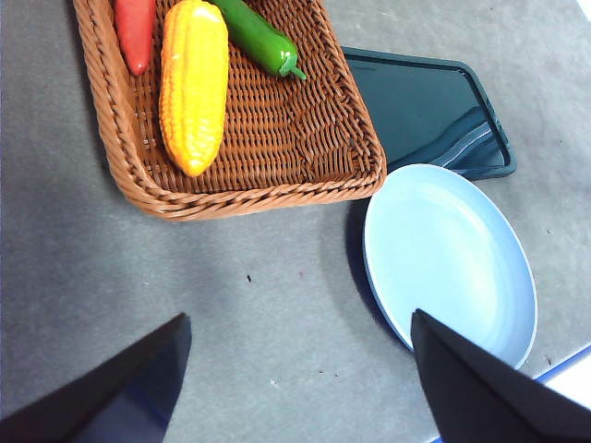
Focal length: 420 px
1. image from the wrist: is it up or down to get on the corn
up
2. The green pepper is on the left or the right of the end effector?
left
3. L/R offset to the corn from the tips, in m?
0.072m to the left
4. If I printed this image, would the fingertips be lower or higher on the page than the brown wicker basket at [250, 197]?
lower
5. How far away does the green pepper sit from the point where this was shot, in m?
0.346m
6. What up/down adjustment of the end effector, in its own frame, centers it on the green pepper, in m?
0.092m up
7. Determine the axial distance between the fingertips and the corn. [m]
0.189m
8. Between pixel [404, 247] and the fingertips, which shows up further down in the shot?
the fingertips
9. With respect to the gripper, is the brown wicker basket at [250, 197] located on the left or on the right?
left
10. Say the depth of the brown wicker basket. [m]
0.257m
